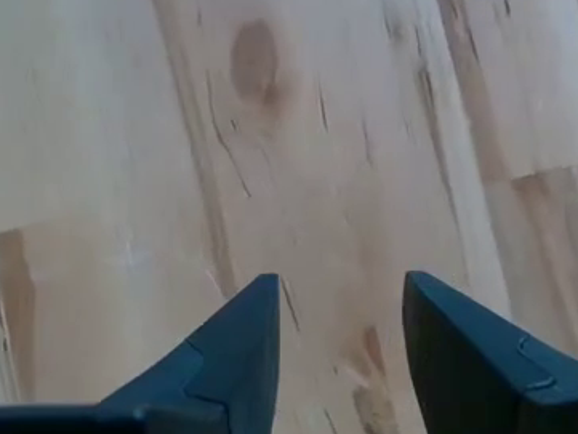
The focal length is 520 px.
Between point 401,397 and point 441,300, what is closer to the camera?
point 441,300

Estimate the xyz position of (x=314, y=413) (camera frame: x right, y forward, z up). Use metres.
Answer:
(0.009, 0.178, -0.067)

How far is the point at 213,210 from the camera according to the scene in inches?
7.25

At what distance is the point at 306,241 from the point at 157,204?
0.181ft

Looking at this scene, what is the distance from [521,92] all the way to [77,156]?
157mm

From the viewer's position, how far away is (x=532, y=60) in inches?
6.76

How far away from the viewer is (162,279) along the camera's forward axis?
0.186 meters

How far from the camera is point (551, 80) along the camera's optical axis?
0.561ft

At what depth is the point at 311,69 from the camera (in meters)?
0.181

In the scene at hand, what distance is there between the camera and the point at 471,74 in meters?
0.174

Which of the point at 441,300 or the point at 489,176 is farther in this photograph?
the point at 489,176

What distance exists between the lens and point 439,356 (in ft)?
0.271

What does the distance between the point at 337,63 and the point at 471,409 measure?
13.4cm

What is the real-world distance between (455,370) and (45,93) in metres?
0.177

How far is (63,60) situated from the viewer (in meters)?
0.192

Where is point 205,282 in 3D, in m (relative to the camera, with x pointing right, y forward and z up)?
(-0.029, 0.184, -0.023)

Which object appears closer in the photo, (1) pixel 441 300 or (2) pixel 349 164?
(1) pixel 441 300

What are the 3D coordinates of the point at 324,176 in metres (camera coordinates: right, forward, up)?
(0.012, 0.180, 0.014)

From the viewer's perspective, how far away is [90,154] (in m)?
0.190

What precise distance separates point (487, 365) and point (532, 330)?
0.388 ft

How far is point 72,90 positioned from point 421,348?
0.161 m
